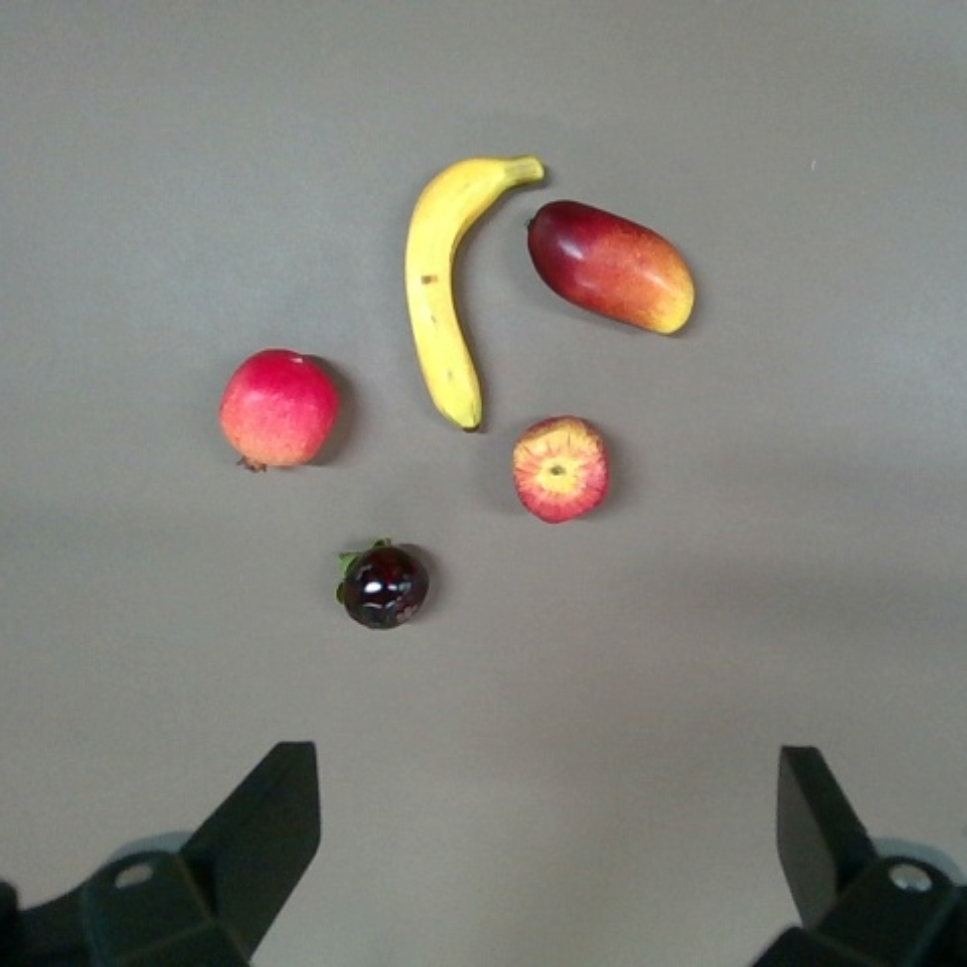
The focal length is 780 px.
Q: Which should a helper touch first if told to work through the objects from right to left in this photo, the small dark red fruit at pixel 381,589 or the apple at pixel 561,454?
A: the apple
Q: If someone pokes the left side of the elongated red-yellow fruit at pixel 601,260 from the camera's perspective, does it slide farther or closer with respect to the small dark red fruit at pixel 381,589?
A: farther
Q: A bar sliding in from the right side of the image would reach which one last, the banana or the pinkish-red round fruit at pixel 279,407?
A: the pinkish-red round fruit
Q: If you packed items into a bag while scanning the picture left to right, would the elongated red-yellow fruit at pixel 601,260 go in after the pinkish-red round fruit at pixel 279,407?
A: yes
